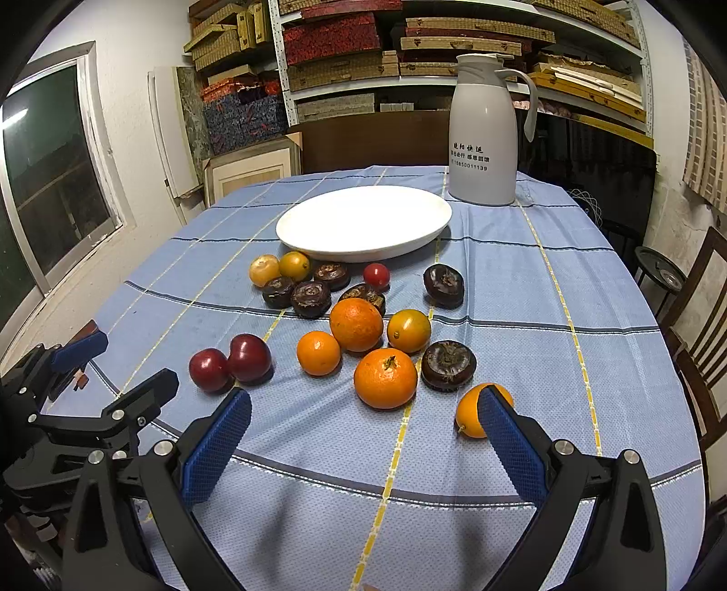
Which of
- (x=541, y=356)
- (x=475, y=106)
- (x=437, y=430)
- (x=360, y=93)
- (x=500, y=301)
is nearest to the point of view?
(x=437, y=430)

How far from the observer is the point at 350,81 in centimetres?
95.9

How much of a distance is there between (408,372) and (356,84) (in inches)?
52.25

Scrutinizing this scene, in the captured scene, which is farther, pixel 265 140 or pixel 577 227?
pixel 265 140

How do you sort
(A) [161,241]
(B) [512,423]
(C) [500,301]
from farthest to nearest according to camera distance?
(A) [161,241]
(C) [500,301]
(B) [512,423]

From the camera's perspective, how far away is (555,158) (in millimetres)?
964

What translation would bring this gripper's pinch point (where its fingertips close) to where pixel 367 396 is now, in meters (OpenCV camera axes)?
(0.000, 0.022, 0.055)

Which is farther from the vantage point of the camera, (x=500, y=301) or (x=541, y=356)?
(x=500, y=301)

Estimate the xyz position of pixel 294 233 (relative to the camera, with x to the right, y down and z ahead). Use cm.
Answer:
(-10.6, -11.4, 39.8)

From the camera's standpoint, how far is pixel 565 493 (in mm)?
45

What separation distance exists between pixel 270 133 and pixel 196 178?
20.77 inches

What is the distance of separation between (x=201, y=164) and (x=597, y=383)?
1.875 metres

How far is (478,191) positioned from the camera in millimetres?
451

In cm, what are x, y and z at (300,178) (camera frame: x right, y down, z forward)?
(-18.6, -37.8, 72.6)

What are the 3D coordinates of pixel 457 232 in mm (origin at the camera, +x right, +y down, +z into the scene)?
(135, -115, 386)

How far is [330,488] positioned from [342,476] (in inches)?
0.46

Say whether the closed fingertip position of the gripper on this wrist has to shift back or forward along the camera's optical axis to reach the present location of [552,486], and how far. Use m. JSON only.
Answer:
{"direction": "back", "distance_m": 0.079}

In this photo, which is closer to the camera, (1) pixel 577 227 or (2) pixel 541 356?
(2) pixel 541 356

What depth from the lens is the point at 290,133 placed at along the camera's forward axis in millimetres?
1153

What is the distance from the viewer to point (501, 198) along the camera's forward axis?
449 millimetres

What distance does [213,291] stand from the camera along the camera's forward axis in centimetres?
34.7

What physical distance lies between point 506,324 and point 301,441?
0.208 m

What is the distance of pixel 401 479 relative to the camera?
0.508 feet

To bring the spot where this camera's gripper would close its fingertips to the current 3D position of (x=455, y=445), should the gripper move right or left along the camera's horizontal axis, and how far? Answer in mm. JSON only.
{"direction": "right", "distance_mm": 60}

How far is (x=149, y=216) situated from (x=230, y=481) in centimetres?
150.9

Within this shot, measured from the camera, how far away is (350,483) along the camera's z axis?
15.6cm

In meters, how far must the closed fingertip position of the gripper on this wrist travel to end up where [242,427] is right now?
0.060
